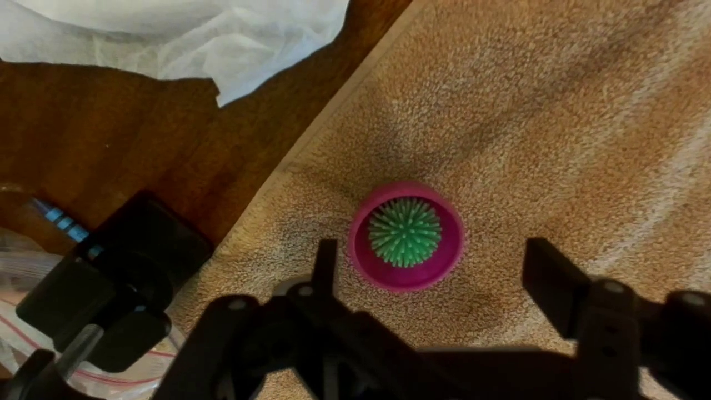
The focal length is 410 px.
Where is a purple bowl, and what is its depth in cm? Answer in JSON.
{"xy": [406, 278], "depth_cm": 21.7}
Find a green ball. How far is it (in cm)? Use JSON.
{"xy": [404, 232], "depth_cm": 20.4}
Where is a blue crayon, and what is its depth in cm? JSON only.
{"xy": [65, 224], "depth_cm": 23.2}
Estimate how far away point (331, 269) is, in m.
0.131
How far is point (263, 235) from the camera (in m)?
0.238
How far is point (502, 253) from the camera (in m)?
0.249
